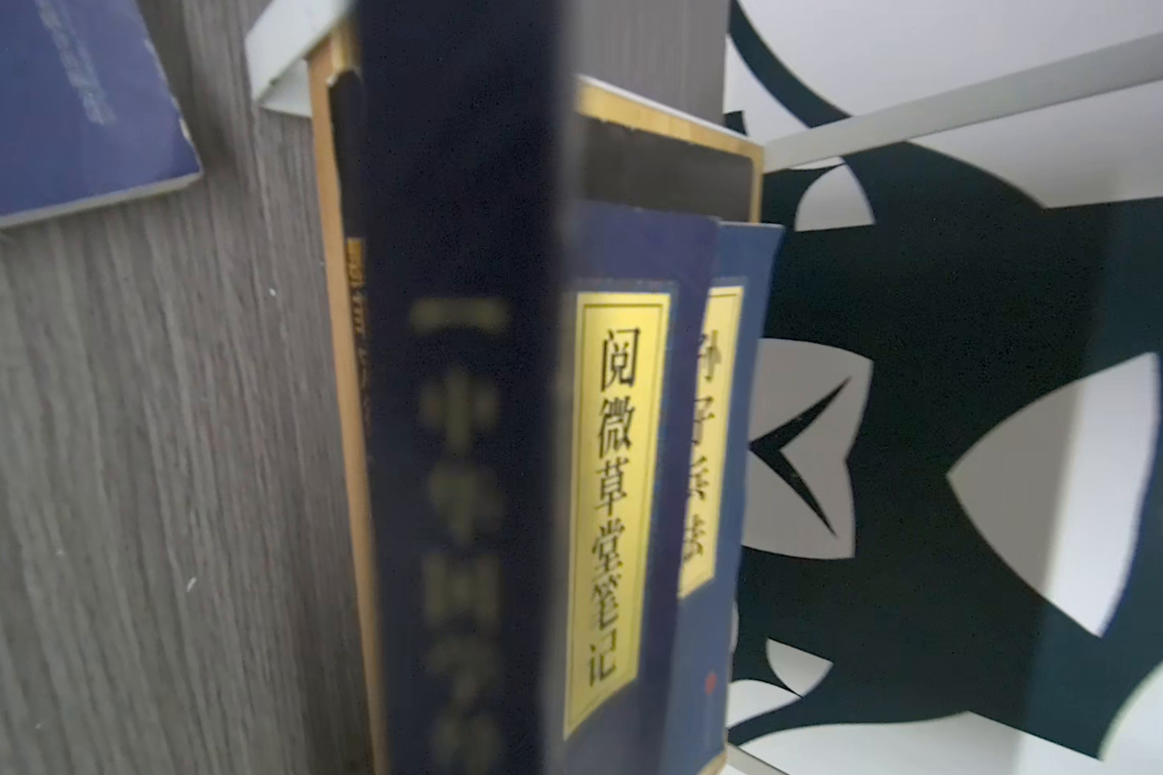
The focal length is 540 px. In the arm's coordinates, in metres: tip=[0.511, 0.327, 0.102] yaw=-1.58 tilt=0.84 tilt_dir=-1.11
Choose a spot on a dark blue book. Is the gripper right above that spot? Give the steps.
Dark blue book: pixel (644, 255)
Spot straight below the gripper: (296, 593)
Offset right in the picture ≈ 0.042 m
Offset up in the picture ≈ 0.080 m
Picture right, in the arm's axes = (cos(yaw), sin(yaw)) = (cos(-1.58), sin(-1.58)) = (-0.009, -1.000)
Picture up, in the arm's axes = (-sin(yaw), cos(yaw)) = (1.000, -0.009)
Move = offset right × picture right + offset up × picture up = 0.042 × (-0.009, -1.000) + 0.080 × (1.000, -0.009) = (0.080, -0.043) m
Goal = tip + move = (0.511, 0.327) + (0.080, -0.043) = (0.591, 0.284) m
Distance to move = √(0.080² + (-0.043)²) = 0.091 m
Lined up (within 0.02 m)? 0.091 ≥ 0.02, so no
